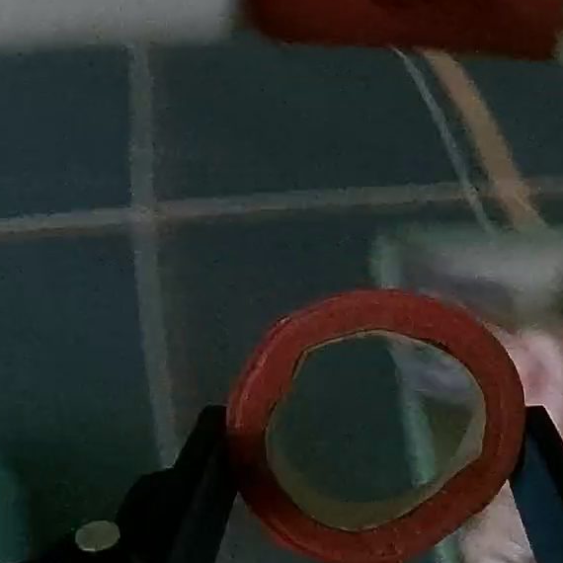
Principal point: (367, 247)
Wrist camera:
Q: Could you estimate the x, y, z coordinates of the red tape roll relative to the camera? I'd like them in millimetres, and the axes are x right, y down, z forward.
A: 3, 54, 109
